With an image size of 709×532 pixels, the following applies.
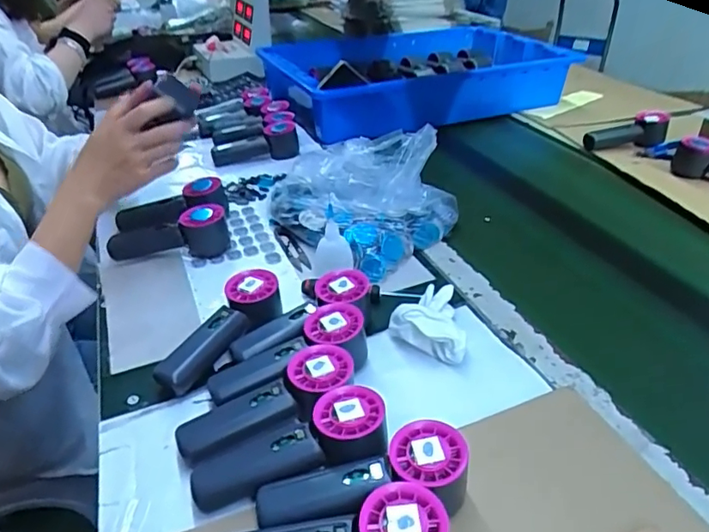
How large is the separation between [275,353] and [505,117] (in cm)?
90.2

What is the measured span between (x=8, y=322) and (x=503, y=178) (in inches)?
29.57

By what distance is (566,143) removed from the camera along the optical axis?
3.389ft

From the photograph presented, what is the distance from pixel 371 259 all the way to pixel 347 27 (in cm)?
147.3

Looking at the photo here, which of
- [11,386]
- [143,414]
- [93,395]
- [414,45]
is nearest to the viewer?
[143,414]

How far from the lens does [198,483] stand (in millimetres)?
422

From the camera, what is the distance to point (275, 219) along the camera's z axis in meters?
0.784

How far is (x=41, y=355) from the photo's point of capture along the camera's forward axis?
0.563 metres

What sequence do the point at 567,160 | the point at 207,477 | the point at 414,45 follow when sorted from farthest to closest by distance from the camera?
the point at 414,45
the point at 567,160
the point at 207,477

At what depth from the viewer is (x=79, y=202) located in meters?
0.633

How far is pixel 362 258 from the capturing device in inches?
26.58

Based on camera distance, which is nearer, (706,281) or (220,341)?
(220,341)

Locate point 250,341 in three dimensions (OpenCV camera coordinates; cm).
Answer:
(-10.4, 7.5, 54.0)

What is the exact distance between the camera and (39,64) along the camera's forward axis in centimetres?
110.4

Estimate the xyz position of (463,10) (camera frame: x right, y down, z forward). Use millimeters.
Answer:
(407, -950, 2012)

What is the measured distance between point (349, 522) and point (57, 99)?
3.627 feet

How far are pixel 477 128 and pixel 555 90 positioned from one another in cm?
23.7

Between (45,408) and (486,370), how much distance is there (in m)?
0.625

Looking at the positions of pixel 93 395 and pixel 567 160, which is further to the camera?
pixel 567 160

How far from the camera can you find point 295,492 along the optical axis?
39.9 centimetres

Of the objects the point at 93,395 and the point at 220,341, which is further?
the point at 93,395

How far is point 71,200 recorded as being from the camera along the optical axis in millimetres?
633

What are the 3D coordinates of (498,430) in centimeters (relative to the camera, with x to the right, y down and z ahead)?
(12.4, 14.2, 46.6)
